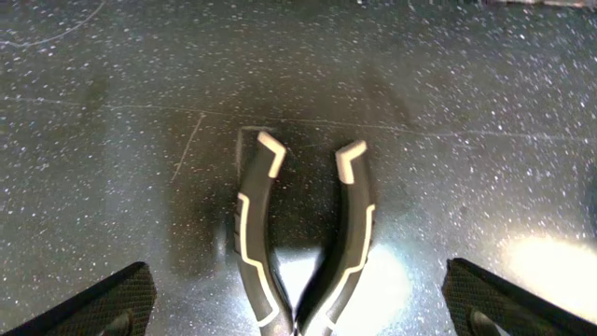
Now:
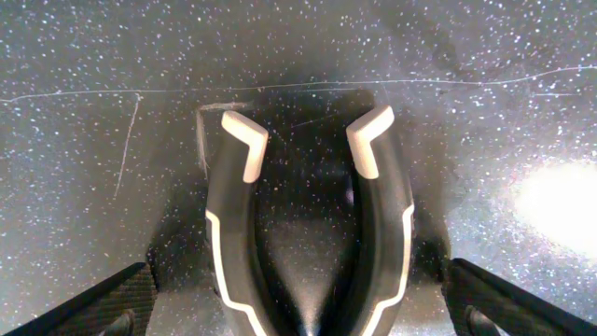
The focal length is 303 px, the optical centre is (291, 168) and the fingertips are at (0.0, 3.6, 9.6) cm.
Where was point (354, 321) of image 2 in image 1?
[329, 281]
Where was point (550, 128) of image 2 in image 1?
[466, 168]
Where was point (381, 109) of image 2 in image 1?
[358, 142]
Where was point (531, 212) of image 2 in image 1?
[453, 223]
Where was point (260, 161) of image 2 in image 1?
[280, 165]
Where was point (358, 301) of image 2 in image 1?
[333, 268]
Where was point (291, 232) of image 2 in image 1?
[291, 220]
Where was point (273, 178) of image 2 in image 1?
[284, 180]
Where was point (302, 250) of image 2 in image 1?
[297, 234]
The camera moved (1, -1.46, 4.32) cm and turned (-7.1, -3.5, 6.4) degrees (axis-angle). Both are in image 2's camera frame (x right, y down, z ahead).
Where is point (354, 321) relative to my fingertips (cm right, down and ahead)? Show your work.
Same point in image 1: (329, 281)
Lens distortion: small
Without the rotation = (329, 281) rotated by (7.1, 3.5, -6.4) degrees = (356, 235)
Parallax in y = 235 - 321 = -86 px
Pixels from centre = 235 - 168 = 67 px
Depth = (focal length · move down - pixels from centre · move ahead) / parallax = (303 · (-1.46) - 67 · 4.32) / (-86) = (-442.38 - 289.44) / (-86) = -731.82 / (-86) = 8.5 cm
Right of the camera = (x - centre x) · depth / focal length = (354 - 291) · 8.5 / 303 = 1.8 cm
Down from the camera = (y - centre y) · depth / focal length = (321 - 168) · 8.5 / 303 = 4.3 cm
From the fingertips = (right, down, depth) - fingertips = (1.8, 4.3, 8.5) - (0.0, 3.6, 9.6) = (1.8, 0.7, -1.1) cm
If I closed now, would that point be between the fingertips? yes
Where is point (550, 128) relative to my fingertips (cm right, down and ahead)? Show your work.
Same point in image 1: (466, 168)
Lens distortion: small
Without the rotation = (466, 168) rotated by (7.1, 3.5, -6.4) degrees = (491, 108)
Parallax in x = 491 - 550 = -59 px
Pixels from centre = 491 - 291 = 200 px
Depth = (focal length · move right - pixels from centre · move ahead) / parallax = (303 · 1 - 200 · 4.32) / (-59) = (303 - 864) / (-59) = -561 / (-59) = 9.5 cm
Right of the camera = (x - centre x) · depth / focal length = (550 - 291) · 9.5 / 303 = 8.1 cm
Down from the camera = (y - centre y) · depth / focal length = (128 - 168) · 9.5 / 303 = -1.3 cm
From the fingertips = (right, down, depth) - fingertips = (8.1, -1.3, 9.5) - (0.0, 3.6, 9.6) = (8.1, -4.9, -0.1) cm
If I closed now, would that point be between the fingertips? no
